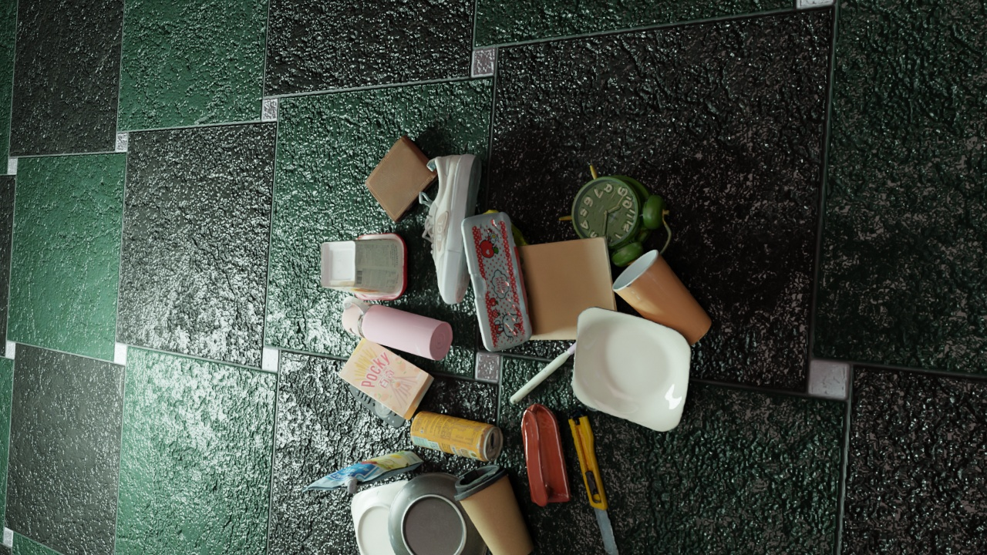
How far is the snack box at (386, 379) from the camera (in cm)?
121.8
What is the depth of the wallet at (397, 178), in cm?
122.6
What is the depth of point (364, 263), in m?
1.146
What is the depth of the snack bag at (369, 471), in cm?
114.7
